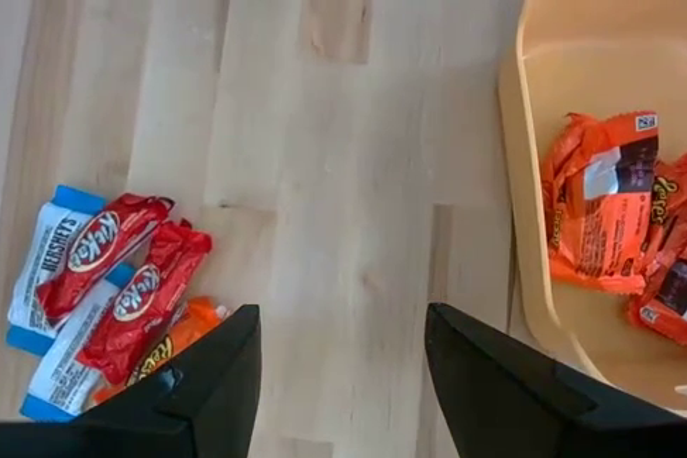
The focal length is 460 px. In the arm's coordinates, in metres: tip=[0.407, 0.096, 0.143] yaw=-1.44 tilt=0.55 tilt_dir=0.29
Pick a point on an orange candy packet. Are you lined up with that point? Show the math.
Orange candy packet: at (601, 159)
Going straight down, the gripper lands at: (356, 332)
Error right in the image ≈ 0.115 m
Error up in the image ≈ 0.080 m
Image right, in the arm's axes = (cos(yaw), sin(yaw)) = (cos(-1.44), sin(-1.44)) = (0.130, -0.991)
Image up, in the arm's axes = (-sin(yaw), cos(yaw)) = (0.991, 0.130)
Move = error right × image right + error up × image up = 0.115 × (0.130, -0.991) + 0.080 × (0.991, 0.130) = (0.094, -0.104) m
Target = tip + move = (0.407, 0.096) + (0.094, -0.104) = (0.501, -0.008) m
Length of the move = √(0.094² + (-0.104)²) = 0.140 m
Lined up (within 0.02 m)? 0.140 ≥ 0.02, so no
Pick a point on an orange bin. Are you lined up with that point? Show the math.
Orange bin: at (611, 57)
Going straight down, the gripper lands at: (356, 332)
Error right in the image ≈ 0.146 m
Error up in the image ≈ 0.155 m
Image right, in the arm's axes = (cos(yaw), sin(yaw)) = (cos(-1.44), sin(-1.44)) = (0.130, -0.991)
Image up, in the arm's axes = (-sin(yaw), cos(yaw)) = (0.991, 0.130)
Move = error right × image right + error up × image up = 0.146 × (0.130, -0.991) + 0.155 × (0.991, 0.130) = (0.173, -0.125) m
Target = tip + move = (0.407, 0.096) + (0.173, -0.125) = (0.580, -0.029) m
Length of the move = √(0.173² + (-0.125)²) = 0.213 m
Lined up (within 0.02 m)? 0.213 ≥ 0.02, so no
